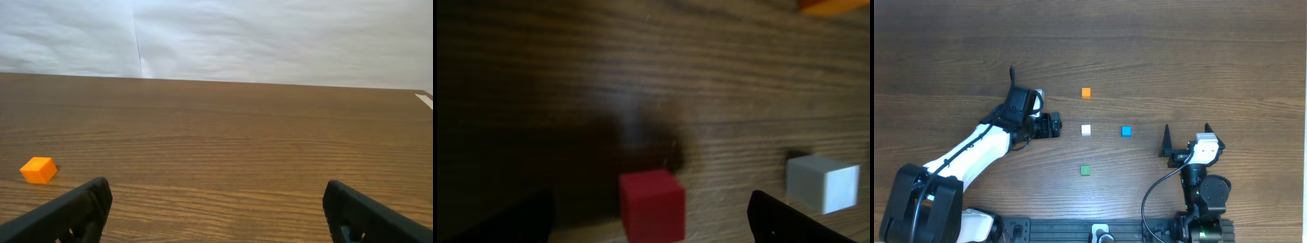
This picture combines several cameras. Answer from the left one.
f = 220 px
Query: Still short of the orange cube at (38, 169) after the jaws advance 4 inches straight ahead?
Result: yep
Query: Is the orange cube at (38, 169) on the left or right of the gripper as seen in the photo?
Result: The orange cube at (38, 169)? left.
